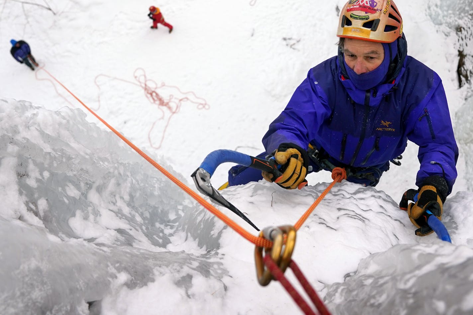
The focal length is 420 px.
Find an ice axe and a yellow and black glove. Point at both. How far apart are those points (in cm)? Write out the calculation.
Ice axe: at (223, 158), depth ≈ 122.6 cm
Yellow and black glove: at (425, 203), depth ≈ 128.3 cm
Offset in the image plane ≈ 62.8 cm
Depth offset = 128.3 - 122.6 = 5.7 cm
Total distance = sqrt(offset in the image plane^2 + depth offset^2) = sqrt(62.8^2 + 5.7^2) = 63.1 cm
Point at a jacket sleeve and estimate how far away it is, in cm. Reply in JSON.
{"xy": [434, 136], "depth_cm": 144.5}
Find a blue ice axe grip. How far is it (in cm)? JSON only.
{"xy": [238, 159], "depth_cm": 126.2}
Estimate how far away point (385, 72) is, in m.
1.387
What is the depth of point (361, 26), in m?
1.343
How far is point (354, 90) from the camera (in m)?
1.452
